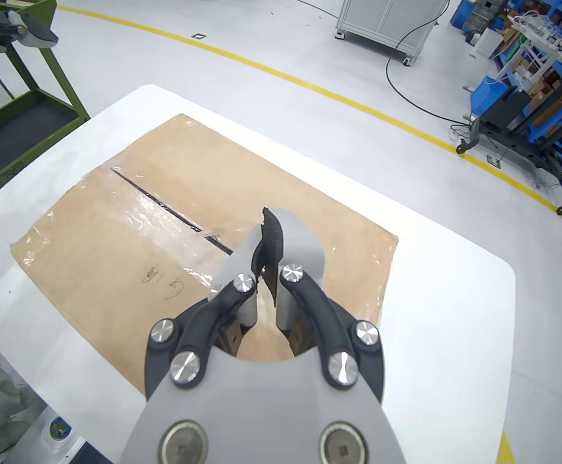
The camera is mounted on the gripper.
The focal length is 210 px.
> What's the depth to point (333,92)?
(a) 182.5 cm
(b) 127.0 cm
a
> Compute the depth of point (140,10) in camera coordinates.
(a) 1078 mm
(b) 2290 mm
b
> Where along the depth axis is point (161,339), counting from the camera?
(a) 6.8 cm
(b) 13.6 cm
a
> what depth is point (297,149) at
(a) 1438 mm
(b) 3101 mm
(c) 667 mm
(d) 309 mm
a
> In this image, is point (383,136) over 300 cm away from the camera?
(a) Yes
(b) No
b
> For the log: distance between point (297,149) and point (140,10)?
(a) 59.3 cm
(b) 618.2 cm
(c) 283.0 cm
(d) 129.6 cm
c
